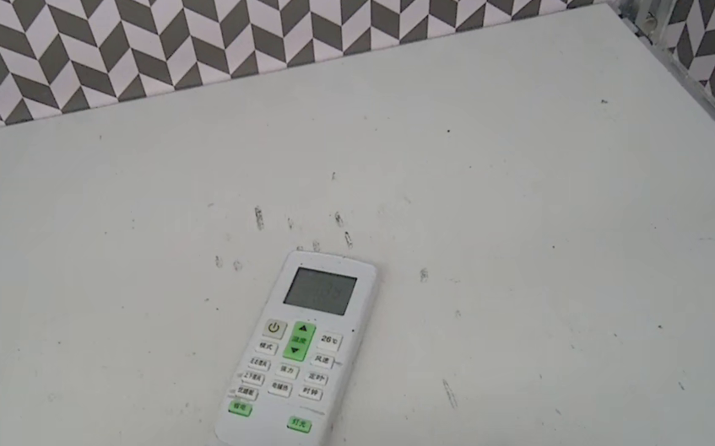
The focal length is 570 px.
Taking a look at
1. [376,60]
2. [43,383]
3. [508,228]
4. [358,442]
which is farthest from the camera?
[376,60]

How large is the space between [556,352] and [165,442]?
203mm

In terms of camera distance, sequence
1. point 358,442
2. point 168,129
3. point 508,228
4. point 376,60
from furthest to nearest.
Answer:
point 376,60 → point 168,129 → point 508,228 → point 358,442

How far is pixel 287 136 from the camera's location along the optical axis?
439 mm

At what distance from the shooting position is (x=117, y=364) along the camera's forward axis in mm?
297

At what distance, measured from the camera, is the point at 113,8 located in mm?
457

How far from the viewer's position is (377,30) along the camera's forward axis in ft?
1.685

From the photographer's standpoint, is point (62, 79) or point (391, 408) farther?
point (62, 79)

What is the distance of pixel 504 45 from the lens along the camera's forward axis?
514mm

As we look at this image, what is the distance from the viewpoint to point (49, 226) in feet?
1.262

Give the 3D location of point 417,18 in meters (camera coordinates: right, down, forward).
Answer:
(0.047, -0.149, 0.518)

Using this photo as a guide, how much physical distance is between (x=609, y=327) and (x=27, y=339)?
0.326 m

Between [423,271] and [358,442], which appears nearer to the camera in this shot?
[358,442]

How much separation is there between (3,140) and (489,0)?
0.417m

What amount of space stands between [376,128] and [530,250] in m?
0.151

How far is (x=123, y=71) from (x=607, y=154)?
36.8cm

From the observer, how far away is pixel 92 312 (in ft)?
1.069

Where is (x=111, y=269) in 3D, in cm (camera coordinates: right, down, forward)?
(-15.7, 2.9, 35.2)

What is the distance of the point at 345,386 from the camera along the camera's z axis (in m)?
0.281

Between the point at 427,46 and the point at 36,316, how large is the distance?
368mm

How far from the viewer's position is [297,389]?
0.267 meters

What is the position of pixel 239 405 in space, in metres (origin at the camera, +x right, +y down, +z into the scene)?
(-0.057, 0.084, 0.261)

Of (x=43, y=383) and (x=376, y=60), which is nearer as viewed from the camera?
(x=43, y=383)
